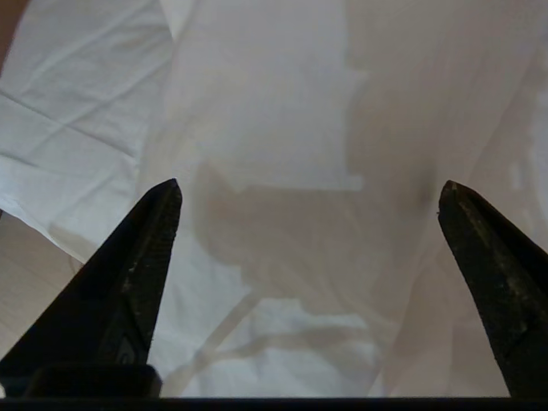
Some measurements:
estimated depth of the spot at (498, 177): 10.0 inches
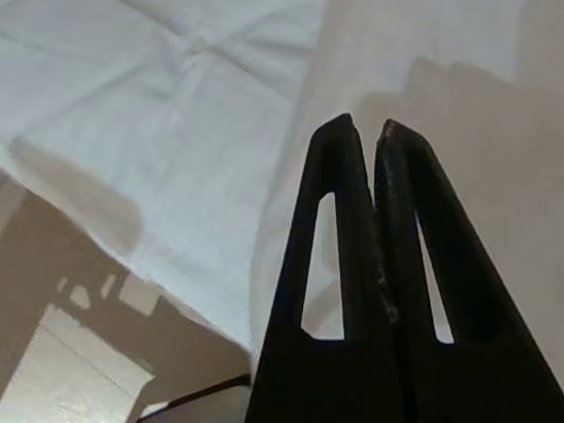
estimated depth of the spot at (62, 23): 18.7 inches
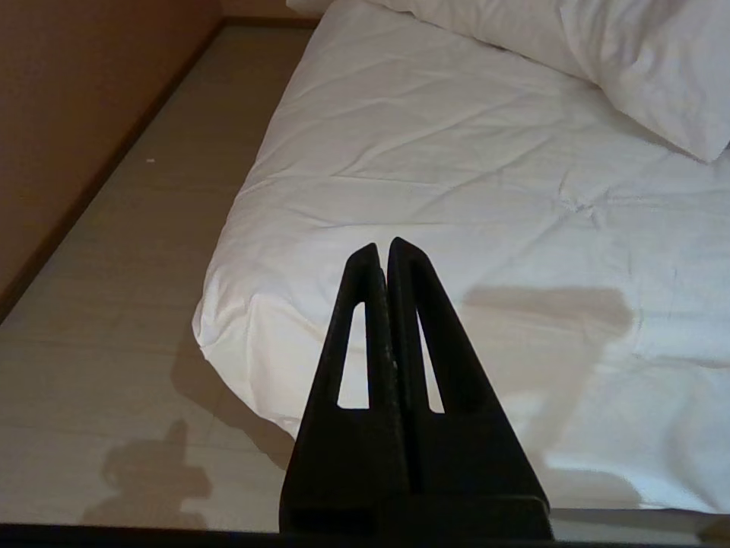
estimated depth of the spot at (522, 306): 17.4 inches
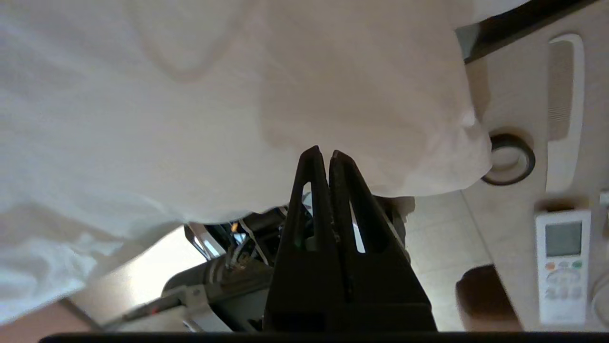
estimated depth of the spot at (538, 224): 14.8 inches
